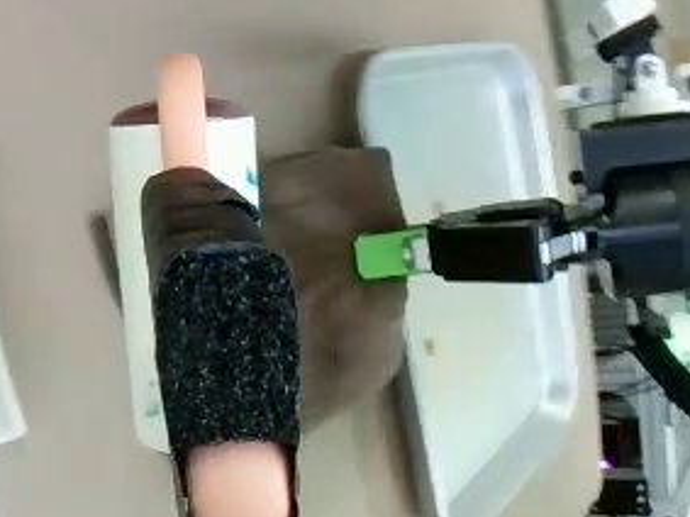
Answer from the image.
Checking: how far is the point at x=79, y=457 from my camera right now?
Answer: Approx. 371 mm.
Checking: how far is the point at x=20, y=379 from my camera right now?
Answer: Approx. 350 mm.
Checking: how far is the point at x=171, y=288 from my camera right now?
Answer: Approx. 105 mm.
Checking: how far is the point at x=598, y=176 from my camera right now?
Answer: Approx. 391 mm.
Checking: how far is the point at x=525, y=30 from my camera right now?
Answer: Approx. 866 mm.
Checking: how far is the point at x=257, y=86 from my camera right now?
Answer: Approx. 496 mm.
